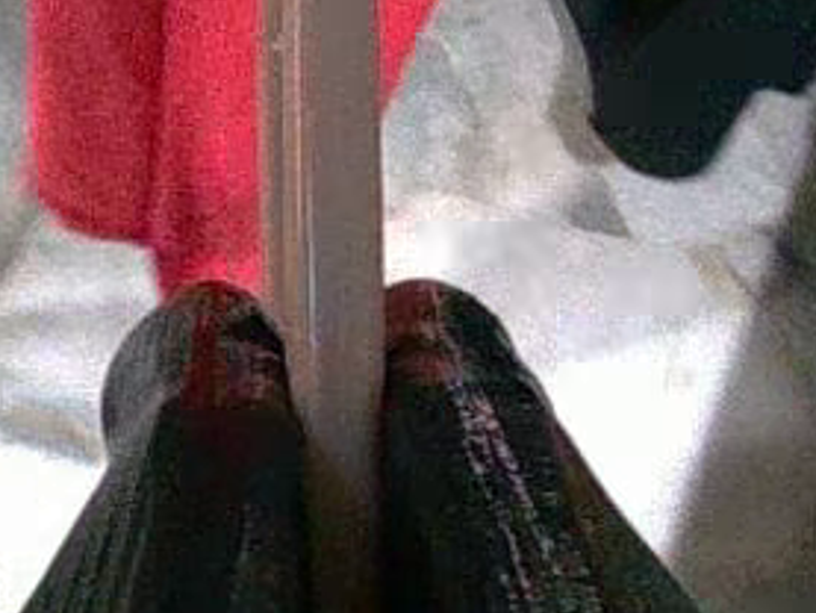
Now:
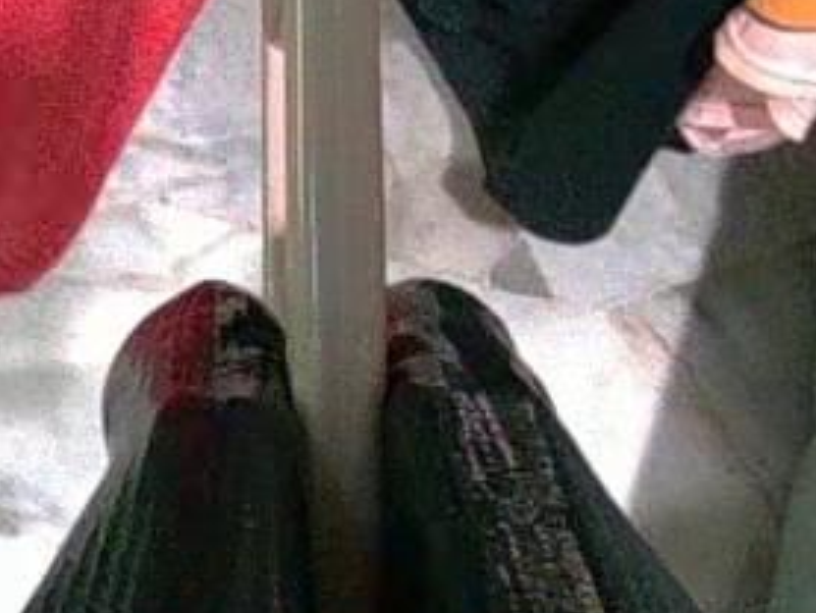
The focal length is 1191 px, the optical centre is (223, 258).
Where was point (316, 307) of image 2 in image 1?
moved
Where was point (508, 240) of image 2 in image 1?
[592, 180]
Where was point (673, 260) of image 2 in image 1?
[757, 201]
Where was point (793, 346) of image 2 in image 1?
out of view
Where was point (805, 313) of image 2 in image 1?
out of view
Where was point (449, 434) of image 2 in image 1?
on the gripper
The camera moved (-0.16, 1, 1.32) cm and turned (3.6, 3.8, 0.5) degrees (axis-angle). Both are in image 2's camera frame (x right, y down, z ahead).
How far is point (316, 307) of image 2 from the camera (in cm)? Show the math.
In image 1: it moved, so can't triangulate
Depth ≈ 8.0 cm
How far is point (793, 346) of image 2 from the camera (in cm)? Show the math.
In image 1: out of view, so can't triangulate
Depth ≈ 97.7 cm
